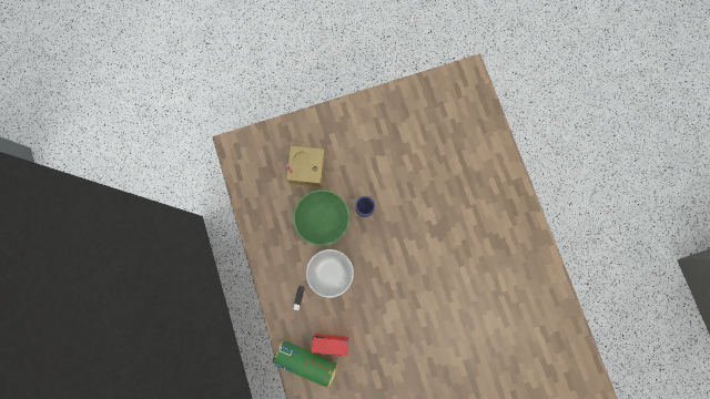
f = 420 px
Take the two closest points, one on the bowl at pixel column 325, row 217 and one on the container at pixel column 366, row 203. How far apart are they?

1.8 centimeters

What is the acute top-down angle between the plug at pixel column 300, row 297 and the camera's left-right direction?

77°

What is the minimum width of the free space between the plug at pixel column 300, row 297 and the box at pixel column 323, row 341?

6.4 centimeters

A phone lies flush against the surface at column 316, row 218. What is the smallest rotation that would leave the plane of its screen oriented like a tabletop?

2°

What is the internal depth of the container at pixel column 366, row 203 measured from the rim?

3.8 centimeters

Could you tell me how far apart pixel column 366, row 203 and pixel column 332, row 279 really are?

19.2 centimeters

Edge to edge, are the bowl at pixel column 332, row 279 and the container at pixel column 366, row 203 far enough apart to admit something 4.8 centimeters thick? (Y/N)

Y

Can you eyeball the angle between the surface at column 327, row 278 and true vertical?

89°

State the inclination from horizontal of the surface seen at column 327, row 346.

0°

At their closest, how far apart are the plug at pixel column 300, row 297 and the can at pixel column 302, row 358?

6.8 centimeters

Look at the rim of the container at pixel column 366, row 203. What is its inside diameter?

3.7 centimeters

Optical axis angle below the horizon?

81°

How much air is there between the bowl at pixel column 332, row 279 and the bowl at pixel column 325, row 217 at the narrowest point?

1.4 centimeters

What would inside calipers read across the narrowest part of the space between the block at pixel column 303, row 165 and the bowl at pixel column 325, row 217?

1.7 centimeters

